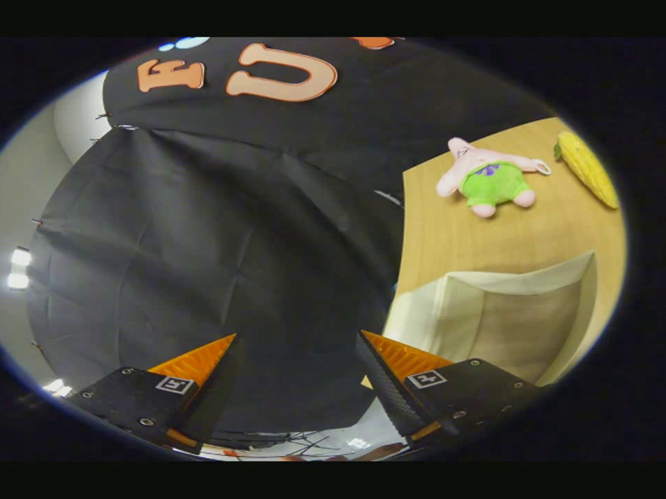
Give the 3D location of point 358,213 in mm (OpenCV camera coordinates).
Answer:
(95, -150, 824)

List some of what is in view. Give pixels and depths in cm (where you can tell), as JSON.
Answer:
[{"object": "storage box", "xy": [513, 319]}, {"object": "yellow corn toy", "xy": [587, 168]}, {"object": "wooden table", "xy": [457, 236], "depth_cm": 40.7}, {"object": "pink plush star", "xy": [489, 176]}, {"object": "black cloth wall", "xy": [221, 236], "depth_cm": 56.3}]

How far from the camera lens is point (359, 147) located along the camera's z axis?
0.637m

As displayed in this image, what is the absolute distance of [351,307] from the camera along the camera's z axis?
2.582 ft

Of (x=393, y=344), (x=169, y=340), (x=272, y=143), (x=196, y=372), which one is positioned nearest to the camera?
(x=196, y=372)

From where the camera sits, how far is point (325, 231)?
2.579 ft

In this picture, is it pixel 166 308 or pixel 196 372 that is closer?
pixel 196 372

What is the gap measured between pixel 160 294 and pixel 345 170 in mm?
732

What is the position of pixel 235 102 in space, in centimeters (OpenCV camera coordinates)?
(-24.7, -48.3, 46.3)

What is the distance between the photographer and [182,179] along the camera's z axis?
508 millimetres

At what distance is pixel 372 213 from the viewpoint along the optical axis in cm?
85.6

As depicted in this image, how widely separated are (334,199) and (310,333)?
52.1cm

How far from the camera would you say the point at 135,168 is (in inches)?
17.03

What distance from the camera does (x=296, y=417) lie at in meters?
0.571

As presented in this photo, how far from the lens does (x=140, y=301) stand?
40.9 centimetres

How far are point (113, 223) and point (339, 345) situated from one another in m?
0.839

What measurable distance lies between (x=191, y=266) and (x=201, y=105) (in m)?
0.552

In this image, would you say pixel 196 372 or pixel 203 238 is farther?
pixel 203 238
